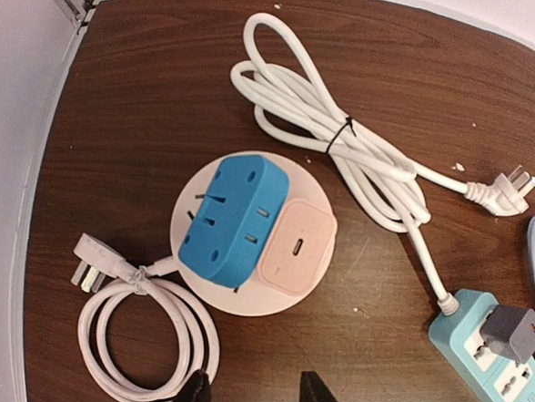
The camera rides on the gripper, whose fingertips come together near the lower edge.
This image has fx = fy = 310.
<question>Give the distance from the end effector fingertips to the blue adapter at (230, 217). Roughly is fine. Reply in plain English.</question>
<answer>Measured at the fingertips, my distance to the blue adapter at (230, 217) is 3 in.</answer>
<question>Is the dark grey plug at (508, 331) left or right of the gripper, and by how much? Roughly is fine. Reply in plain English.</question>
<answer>The side-to-side move that centers the gripper on the dark grey plug at (508, 331) is 6 in right.</answer>
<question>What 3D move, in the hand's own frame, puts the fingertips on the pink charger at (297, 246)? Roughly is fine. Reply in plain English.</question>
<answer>For the tool tip to get to the pink charger at (297, 246), move it 1 in right, 1 in up and 2 in forward.</answer>
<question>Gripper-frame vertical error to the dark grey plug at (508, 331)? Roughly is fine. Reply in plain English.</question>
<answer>The TCP, moving up or down in the tool frame to center on the dark grey plug at (508, 331), needs to go 1 in down.</answer>
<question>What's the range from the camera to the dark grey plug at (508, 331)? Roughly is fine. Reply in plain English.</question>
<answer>The dark grey plug at (508, 331) lies at roughly 5 in from the camera.</answer>
